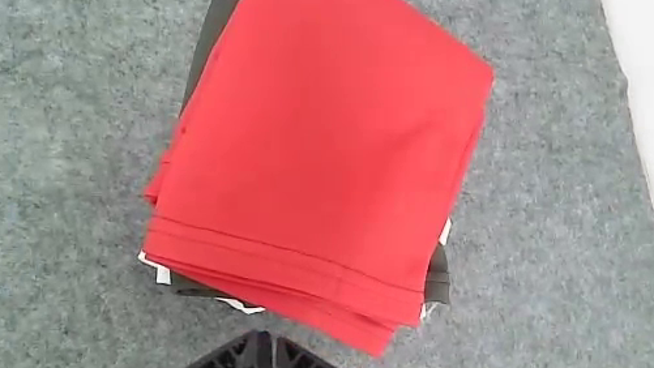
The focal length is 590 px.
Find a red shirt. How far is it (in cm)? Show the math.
Pixel: (320, 163)
Edges: (189, 99), (461, 187)
Apparent size = sqrt((461 - 189)^2 + (187 - 99)^2) = 286 px
Physical size: about 15.0 cm
Distance from the camera = focal length * physical size / apparent size = 590 * 15.0 / 286 = 30.9 cm
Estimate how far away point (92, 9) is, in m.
0.316
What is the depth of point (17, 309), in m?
0.288
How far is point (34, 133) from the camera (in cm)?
29.9
